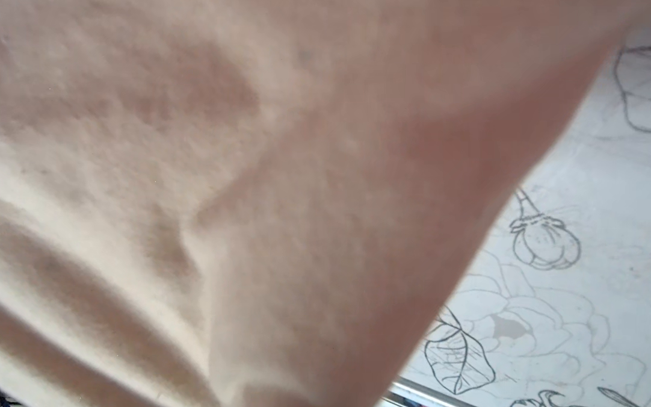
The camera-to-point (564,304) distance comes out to 0.160 m.
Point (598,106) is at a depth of 0.124 m.
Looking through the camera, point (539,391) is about 0.187 m away.
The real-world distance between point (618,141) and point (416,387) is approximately 0.143 m.
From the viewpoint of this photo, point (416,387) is 0.219 m away.
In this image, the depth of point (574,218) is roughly 0.143 m.
